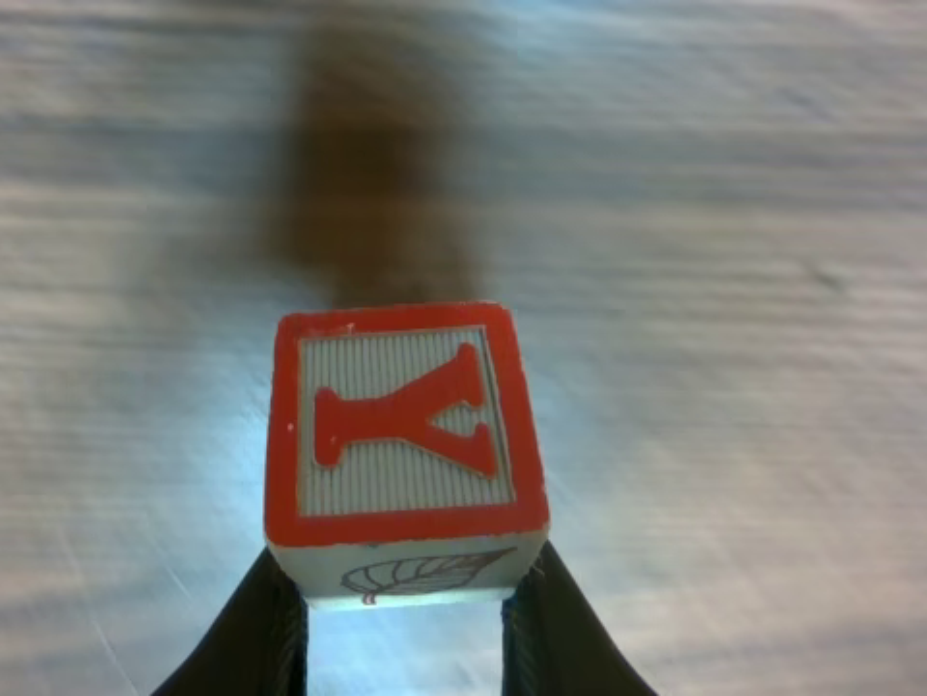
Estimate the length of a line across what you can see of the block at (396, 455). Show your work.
Actual span ~ 2.9 cm
Edge pixels: (266, 465), (536, 446)
Span in pixels = sqrt((536 - 266)**2 + (465 - 446)**2) = 271 px
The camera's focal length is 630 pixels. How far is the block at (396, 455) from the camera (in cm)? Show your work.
Distance from the camera = focal length * actual span / span in pixels = 630 * 2.9 / 271 = 6.7 cm
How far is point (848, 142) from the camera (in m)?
0.100
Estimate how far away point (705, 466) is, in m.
0.127
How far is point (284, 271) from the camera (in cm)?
10.8
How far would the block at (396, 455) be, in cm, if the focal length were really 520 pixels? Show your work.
Distance from the camera = focal length * actual span / span in pixels = 520 * 2.9 / 271 = 5.6 cm
